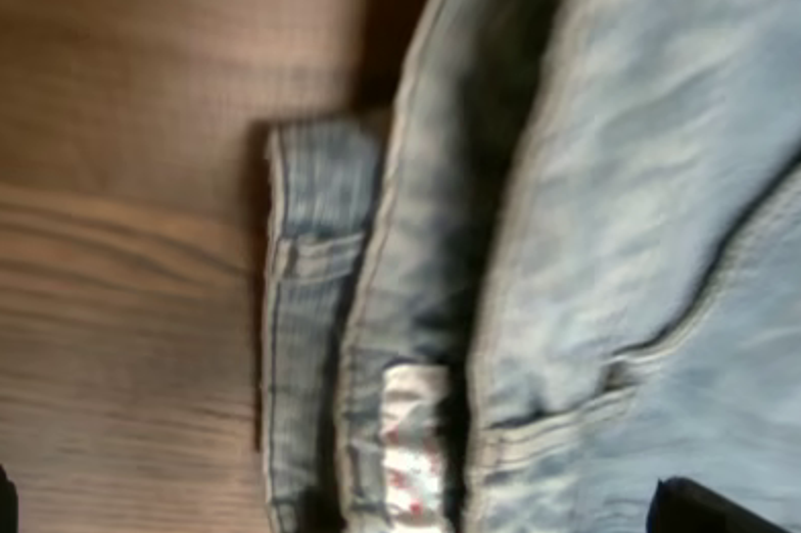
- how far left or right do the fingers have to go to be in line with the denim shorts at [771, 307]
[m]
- right 0.144 metres
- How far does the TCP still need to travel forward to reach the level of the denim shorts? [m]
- approx. 0.118 metres
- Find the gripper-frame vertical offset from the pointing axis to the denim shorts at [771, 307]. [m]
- down 0.035 metres
